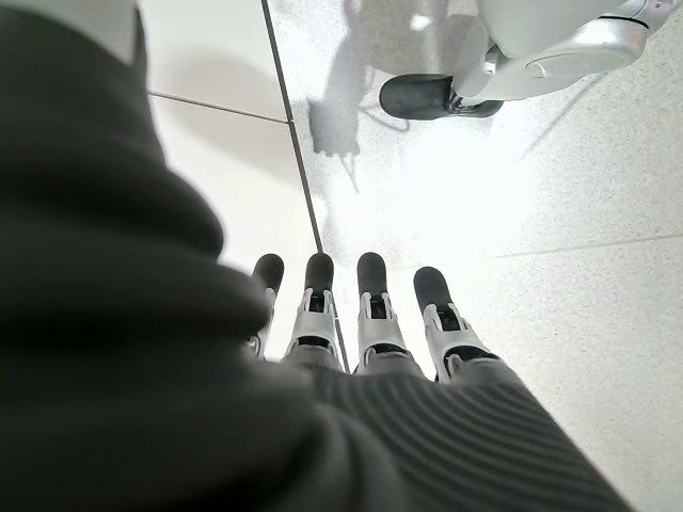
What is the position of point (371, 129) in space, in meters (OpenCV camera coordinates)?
(0.102, -0.231, 0.564)

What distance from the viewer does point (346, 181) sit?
59.6 centimetres

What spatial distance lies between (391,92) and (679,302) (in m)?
0.591

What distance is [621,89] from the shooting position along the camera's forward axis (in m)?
0.459

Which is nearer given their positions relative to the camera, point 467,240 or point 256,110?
point 256,110

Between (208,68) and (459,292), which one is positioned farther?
(459,292)

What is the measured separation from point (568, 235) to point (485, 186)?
0.159 metres

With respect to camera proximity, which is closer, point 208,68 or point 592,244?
point 208,68

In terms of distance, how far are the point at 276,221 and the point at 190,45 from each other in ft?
0.694

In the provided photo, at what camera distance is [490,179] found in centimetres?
54.1

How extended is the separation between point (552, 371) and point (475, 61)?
563 mm

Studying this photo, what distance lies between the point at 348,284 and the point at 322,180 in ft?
0.690

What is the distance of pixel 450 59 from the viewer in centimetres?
51.1

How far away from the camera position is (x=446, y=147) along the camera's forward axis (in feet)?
1.786

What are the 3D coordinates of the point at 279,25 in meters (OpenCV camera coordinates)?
(-0.062, -0.411, 0.555)

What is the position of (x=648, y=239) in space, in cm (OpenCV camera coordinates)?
(53.9, -3.3, 50.4)

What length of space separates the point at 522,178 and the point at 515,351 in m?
0.317

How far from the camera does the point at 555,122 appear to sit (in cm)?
49.6

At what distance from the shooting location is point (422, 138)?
549 millimetres

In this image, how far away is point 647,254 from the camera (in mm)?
508

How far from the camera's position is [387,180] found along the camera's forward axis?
1.898 ft
